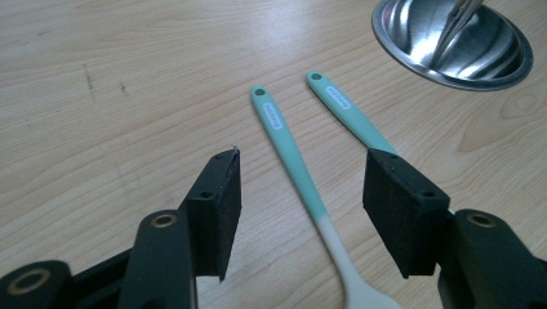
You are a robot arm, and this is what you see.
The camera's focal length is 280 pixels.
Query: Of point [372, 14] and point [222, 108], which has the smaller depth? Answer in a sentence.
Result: It looks like point [222, 108] is nearer.
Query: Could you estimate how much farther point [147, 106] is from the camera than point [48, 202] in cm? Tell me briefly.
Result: 4.0 centimetres.
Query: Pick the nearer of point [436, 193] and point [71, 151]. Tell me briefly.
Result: Point [436, 193], it seems.
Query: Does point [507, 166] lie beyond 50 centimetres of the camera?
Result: no
